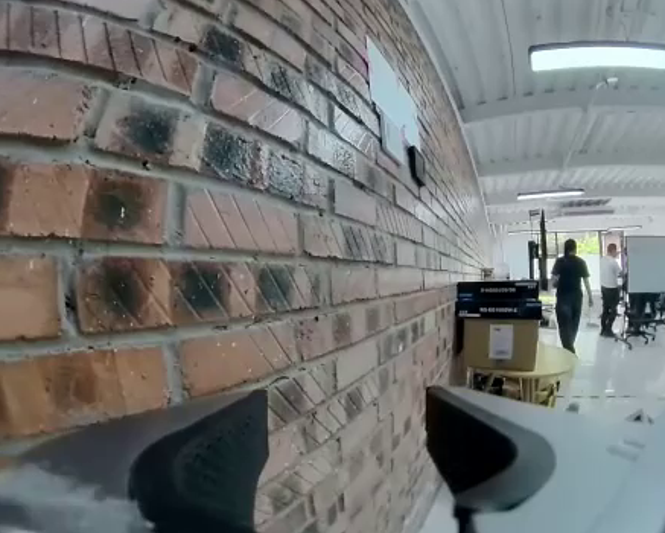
1. depth of the spot at pixel (242,398)
Tell me briefly.
About 7.3 cm from the camera.
2. Would the spot at pixel (232,325) be more than 40 cm from the camera in this shot?
no
3. how far away is the spot at pixel (417,284) from the camera in this shot
Answer in a sentence.
It's about 53.1 cm away.
4. What distance separates the spot at pixel (341,63) from the camera? Tell me briefly.
Close to 32.2 cm.
5. whats closer to the camera the spot at pixel (448,352) or the spot at pixel (253,290)
Answer in a sentence.
The spot at pixel (253,290) is the nearer one.
6. Can you tell how far the spot at pixel (292,355) is from the camera? Tell me briefly.
About 23.1 cm from the camera.
7. how far is the spot at pixel (253,290) from the spot at pixel (341,63) in real life
Tell me briefly.
Straight line: 39.9 cm.
8. Give an estimate of the distance between the spot at pixel (417,284) and the spot at pixel (448,352). Tell me briefly.
Roughly 47.3 cm in a straight line.
